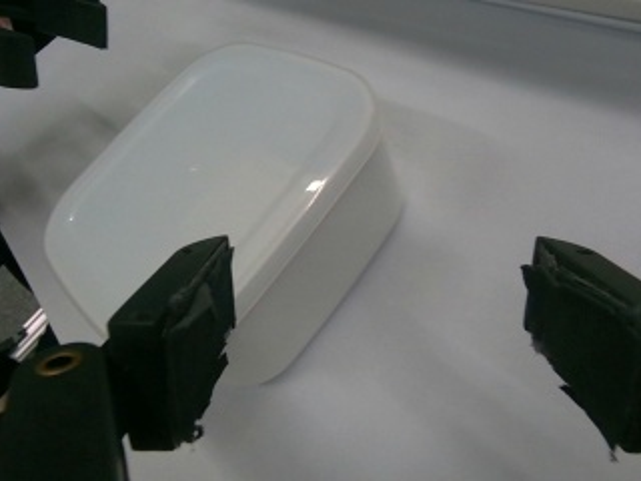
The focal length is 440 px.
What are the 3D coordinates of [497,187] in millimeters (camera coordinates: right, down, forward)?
(77, -23, 185)

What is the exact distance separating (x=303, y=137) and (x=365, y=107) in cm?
2.4

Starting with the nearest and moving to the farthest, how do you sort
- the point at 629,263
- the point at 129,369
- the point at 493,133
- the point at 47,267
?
1. the point at 129,369
2. the point at 629,263
3. the point at 493,133
4. the point at 47,267

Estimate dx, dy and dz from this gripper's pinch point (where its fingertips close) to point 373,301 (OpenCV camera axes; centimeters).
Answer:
(0.8, 1.9, 7.1)

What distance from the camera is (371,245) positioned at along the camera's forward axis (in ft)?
0.621

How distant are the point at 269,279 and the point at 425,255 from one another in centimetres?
7.6

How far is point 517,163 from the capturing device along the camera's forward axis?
18.7cm

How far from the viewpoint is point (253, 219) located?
144 mm

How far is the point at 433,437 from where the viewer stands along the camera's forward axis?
0.149 meters

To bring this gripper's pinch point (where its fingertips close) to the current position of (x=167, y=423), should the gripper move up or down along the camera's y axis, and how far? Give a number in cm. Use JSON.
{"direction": "down", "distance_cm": 2.2}

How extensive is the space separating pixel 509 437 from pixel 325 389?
0.069m

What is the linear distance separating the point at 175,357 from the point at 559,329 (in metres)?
0.071

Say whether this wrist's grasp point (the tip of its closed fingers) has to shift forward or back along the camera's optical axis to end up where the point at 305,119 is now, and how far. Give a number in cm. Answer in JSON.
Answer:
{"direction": "forward", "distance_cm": 4.6}

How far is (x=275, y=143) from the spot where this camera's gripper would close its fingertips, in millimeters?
70

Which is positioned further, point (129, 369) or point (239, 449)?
point (239, 449)

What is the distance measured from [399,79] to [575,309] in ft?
0.635

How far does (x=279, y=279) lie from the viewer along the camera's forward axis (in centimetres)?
15.7

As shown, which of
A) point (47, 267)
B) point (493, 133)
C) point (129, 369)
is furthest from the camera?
point (47, 267)

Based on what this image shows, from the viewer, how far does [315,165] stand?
143mm

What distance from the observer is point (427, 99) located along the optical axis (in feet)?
0.741

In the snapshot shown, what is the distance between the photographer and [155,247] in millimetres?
157

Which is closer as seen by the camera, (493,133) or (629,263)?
(629,263)

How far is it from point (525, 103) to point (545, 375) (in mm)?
126

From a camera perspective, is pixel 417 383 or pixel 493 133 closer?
pixel 417 383

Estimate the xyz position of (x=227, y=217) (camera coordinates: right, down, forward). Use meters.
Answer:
(-0.031, -0.008, 0.150)

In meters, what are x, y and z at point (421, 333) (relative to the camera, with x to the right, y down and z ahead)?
(0.040, 0.036, 0.168)

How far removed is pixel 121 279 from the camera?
0.156 m
